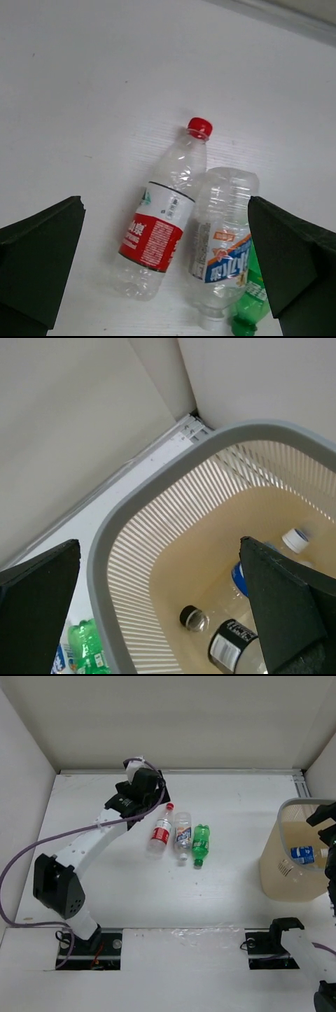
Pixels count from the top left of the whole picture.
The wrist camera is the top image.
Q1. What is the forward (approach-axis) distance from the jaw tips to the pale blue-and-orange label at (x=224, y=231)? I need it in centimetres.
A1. 6.6 cm

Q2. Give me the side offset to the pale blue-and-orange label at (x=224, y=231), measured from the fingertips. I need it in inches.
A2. Right: 2.5 in

